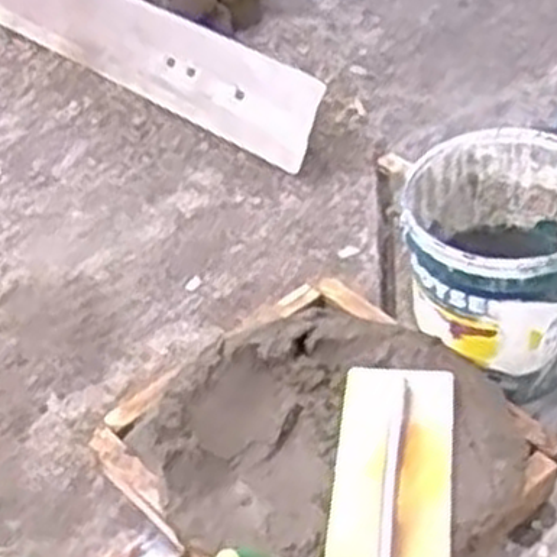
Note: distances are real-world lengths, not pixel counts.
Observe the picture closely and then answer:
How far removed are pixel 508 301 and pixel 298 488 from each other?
0.392 meters

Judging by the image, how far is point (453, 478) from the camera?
4.794ft

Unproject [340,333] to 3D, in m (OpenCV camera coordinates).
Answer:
(0.094, 0.084, 1.689)

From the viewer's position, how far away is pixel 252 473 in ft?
5.034

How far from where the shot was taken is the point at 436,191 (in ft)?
5.661

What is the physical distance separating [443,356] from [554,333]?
0.539 ft

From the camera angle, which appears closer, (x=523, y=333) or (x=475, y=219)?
(x=523, y=333)

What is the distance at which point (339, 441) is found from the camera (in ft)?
5.040

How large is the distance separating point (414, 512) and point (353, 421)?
0.558 ft

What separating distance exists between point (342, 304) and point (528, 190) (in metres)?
0.343

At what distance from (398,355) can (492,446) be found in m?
0.203

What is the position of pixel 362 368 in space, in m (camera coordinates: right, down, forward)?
(0.121, 0.129, 1.597)

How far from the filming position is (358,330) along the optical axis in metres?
1.714

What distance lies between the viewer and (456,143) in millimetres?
1749

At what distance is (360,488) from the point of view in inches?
58.96

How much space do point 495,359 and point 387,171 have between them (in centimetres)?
74.9

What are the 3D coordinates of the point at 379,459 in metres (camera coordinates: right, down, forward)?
(0.139, 0.248, 1.517)

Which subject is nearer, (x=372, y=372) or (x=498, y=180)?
(x=372, y=372)

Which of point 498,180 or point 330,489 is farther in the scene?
point 498,180

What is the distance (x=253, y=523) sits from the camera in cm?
151.5

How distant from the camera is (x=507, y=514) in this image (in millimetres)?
1492
